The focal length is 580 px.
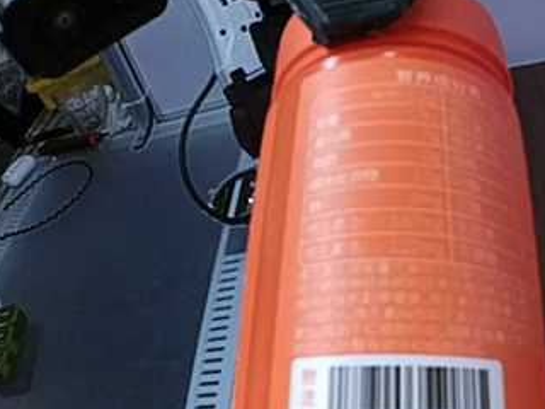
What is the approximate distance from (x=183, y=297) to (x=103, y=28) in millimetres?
395

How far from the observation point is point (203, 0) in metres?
0.474

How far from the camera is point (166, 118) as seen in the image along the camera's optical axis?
0.816 meters

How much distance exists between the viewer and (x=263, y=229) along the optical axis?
9.0 cm

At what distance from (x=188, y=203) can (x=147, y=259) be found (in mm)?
84

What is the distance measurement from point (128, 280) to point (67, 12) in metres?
0.453

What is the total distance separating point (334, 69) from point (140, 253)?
0.549m

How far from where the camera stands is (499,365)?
2.70 inches

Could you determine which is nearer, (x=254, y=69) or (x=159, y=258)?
(x=254, y=69)

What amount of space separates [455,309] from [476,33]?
54 millimetres

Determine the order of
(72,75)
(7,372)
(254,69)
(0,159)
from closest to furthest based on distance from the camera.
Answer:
(254,69) → (7,372) → (72,75) → (0,159)

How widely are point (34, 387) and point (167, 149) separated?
1.168ft

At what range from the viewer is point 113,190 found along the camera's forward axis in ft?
2.404

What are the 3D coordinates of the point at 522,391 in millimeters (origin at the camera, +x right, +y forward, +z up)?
(32, 69, -25)

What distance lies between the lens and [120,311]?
1.842ft

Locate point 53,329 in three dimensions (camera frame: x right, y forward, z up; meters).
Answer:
(-0.234, 0.575, -0.131)

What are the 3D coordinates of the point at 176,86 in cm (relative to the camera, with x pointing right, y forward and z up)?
(-13.6, 78.7, 16.1)

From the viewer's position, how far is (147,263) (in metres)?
0.600

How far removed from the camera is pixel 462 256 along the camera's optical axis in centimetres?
7.4

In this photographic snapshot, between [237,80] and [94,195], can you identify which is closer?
[237,80]

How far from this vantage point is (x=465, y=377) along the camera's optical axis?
67 mm

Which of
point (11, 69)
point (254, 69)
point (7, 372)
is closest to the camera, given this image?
point (254, 69)

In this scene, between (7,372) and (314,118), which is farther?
(7,372)
